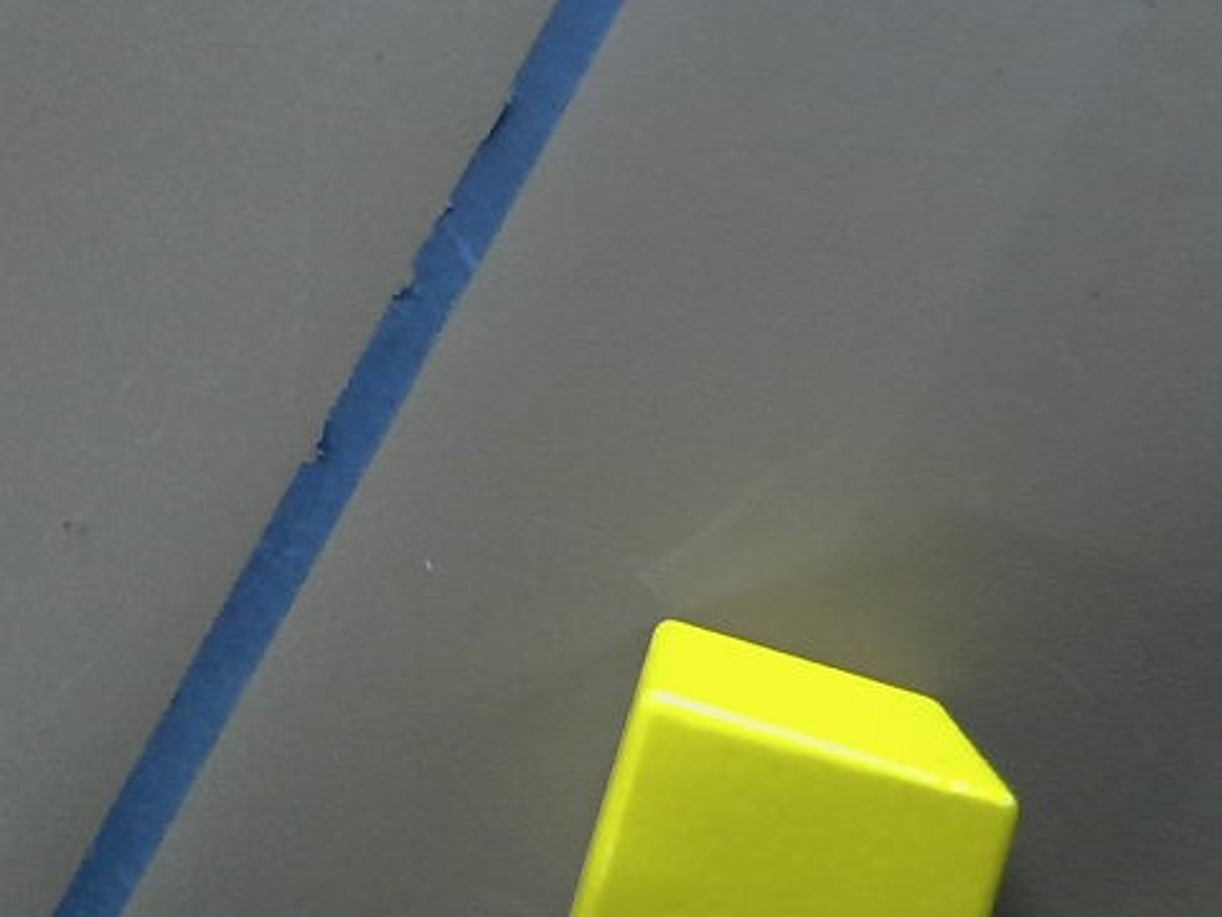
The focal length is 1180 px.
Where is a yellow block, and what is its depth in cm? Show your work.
Location: (801, 811)
Edge pixels: (608, 788), (993, 901)
Size in the image = √((993 - 608)² + (901 - 788)²) = 401 px
True size ≈ 5.0 cm
Depth = focal length · true size / size in the image = 1180 · 5.0 / 401 = 14.7 cm
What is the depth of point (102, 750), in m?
0.194
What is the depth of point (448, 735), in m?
0.195
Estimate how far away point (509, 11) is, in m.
0.199
